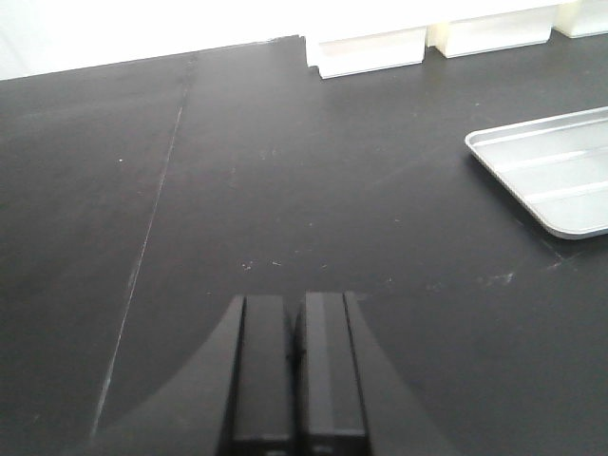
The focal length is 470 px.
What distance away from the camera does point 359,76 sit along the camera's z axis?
22.93 inches

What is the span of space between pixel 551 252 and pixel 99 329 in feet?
0.951

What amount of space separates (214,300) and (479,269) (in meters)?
0.170

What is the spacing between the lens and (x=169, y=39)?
0.746 meters

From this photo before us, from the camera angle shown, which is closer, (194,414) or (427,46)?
(194,414)

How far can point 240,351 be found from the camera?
3.62 inches

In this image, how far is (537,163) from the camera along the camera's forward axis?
0.377 m

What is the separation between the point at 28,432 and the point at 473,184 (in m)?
0.334

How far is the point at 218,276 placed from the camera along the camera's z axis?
0.320m

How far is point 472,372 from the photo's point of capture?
24.0 cm

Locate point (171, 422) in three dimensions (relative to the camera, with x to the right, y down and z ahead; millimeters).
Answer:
(-18, 31, 69)

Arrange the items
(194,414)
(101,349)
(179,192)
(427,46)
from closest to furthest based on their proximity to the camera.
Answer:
1. (194,414)
2. (101,349)
3. (179,192)
4. (427,46)

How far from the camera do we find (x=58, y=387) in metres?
0.264

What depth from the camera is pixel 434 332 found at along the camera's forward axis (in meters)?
0.262

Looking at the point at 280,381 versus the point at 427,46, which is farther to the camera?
the point at 427,46

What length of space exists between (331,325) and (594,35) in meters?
0.661

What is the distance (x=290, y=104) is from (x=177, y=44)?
313 mm

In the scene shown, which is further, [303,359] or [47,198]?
[47,198]

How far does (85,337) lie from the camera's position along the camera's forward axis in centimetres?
29.1

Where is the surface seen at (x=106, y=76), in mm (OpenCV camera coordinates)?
(-288, -202, 712)

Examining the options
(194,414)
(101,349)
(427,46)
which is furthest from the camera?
(427,46)

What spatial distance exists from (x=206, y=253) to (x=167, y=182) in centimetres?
11.8

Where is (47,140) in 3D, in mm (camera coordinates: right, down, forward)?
(-288, -80, 545)
